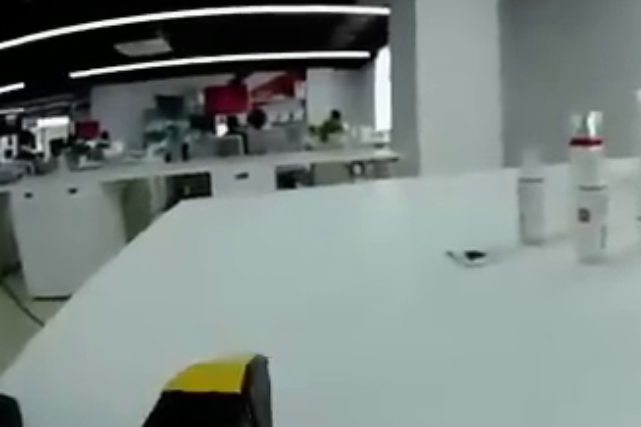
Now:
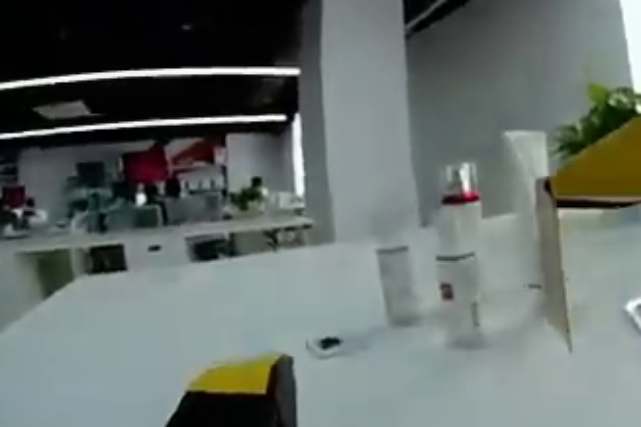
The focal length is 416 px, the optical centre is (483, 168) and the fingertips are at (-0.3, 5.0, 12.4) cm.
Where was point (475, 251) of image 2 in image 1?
[606, 184]
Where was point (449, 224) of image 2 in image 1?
[591, 161]
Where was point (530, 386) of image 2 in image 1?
[640, 306]
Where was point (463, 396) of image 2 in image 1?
[587, 308]
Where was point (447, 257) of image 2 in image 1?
[588, 187]
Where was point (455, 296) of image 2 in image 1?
[591, 220]
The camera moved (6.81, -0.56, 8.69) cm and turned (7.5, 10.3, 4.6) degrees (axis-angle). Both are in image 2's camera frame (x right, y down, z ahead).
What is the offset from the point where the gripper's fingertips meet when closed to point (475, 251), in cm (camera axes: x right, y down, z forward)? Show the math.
Same point in image 1: (606, 184)
Lens distortion: too large to triangulate
Depth ~ 36.3 cm
Right of the camera ~ -0.7 cm
Down from the camera ~ 7.4 cm
Offset = (right, down, depth) - fingertips = (-0.7, 7.4, 36.3) - (-0.3, 5.0, 12.4) = (-0.4, 2.4, 23.9) cm
Between the fingers? no
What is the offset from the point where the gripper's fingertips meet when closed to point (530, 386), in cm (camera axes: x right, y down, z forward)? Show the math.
Same point in image 1: (640, 306)
Lens distortion: too large to triangulate
Depth ~ 26.5 cm
Right of the camera ~ 3.3 cm
Down from the camera ~ 15.5 cm
Offset = (right, down, depth) - fingertips = (3.3, 15.5, 26.5) - (-0.3, 5.0, 12.4) = (3.6, 10.5, 14.1) cm
Between the fingers? no
